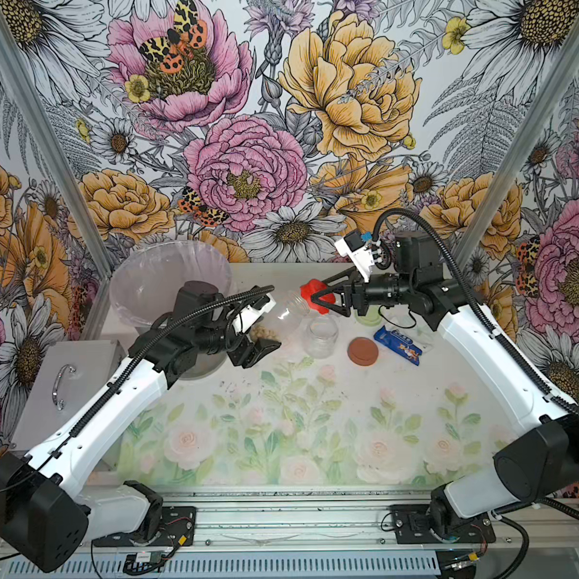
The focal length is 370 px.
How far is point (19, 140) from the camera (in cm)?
84.0
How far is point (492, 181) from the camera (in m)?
1.03
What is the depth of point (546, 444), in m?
0.41
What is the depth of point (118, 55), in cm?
80.1
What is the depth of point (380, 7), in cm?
74.4
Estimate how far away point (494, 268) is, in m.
1.08
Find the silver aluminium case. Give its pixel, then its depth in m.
(65, 370), 0.777 m
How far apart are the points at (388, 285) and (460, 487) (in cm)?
36.4
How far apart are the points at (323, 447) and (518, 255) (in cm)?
72.0
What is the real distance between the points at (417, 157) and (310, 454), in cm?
81.4
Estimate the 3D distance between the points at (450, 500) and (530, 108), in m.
0.91
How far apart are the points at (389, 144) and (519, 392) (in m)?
0.72
